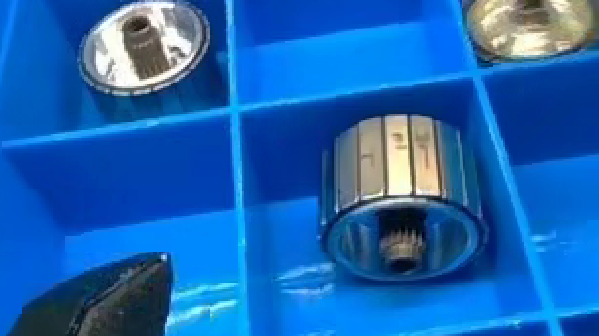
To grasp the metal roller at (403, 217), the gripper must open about 30 mm.
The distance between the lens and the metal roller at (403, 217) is 150 mm.
